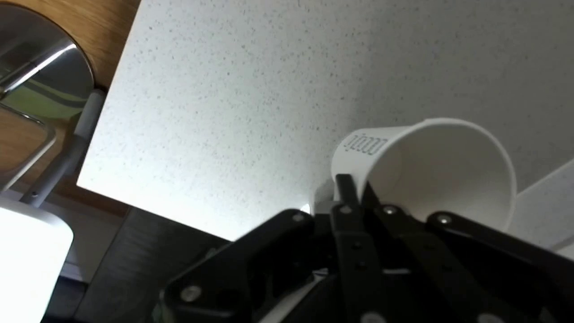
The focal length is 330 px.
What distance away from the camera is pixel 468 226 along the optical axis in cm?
11.6

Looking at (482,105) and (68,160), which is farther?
(68,160)

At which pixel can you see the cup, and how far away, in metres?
(448, 170), 0.194 metres

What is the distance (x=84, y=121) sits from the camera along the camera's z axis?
1419mm

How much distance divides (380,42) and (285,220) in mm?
336

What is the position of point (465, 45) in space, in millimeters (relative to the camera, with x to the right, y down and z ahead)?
(210, -141, 396)

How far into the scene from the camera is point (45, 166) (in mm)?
1621

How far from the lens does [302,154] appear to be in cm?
49.7

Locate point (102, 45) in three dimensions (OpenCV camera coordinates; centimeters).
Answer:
(-70.9, -44.2, 124.5)

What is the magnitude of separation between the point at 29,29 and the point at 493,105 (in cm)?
148.4

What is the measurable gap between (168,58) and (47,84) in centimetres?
128.1

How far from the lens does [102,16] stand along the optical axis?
1177 millimetres

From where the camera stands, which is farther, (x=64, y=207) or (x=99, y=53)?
(x=64, y=207)

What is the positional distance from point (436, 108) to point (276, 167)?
24.3cm

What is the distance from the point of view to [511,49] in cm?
40.2

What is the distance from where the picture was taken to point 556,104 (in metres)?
0.458

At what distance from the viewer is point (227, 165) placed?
1.661ft

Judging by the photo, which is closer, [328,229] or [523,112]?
[328,229]
